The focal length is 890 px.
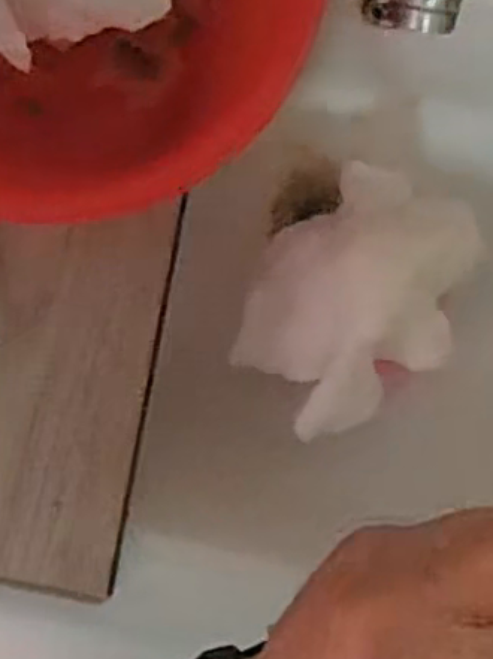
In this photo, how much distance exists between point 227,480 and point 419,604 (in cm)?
28.1

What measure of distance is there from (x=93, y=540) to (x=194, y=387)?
0.358 ft

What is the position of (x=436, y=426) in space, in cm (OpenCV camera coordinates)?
(10.4, 5.3, 50.5)

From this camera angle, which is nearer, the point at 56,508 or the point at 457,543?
the point at 457,543

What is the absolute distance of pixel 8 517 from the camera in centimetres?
40.7

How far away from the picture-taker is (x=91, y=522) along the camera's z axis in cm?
41.0

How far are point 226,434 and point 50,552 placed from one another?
0.408 feet

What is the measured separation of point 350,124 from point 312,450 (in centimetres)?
19.8

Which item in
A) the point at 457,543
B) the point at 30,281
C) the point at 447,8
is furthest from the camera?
the point at 30,281

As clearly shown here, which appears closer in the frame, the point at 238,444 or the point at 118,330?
the point at 118,330

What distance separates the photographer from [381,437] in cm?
50.8

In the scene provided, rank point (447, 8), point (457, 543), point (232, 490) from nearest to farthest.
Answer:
point (457, 543) < point (447, 8) < point (232, 490)

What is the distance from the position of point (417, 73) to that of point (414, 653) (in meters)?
0.385

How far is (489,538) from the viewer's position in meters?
0.223

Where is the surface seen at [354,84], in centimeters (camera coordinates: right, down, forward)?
(6.6, -14.9, 53.4)

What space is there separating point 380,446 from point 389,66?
8.74 inches

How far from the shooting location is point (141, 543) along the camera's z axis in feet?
1.544

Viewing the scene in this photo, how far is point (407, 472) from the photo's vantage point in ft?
1.654

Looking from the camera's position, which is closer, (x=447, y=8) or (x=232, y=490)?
(x=447, y=8)

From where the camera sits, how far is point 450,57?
509mm

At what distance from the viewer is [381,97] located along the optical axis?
534 millimetres

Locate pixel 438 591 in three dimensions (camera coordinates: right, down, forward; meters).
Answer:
(0.045, 0.061, 0.218)

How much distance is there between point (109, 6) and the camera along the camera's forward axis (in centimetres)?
31.6
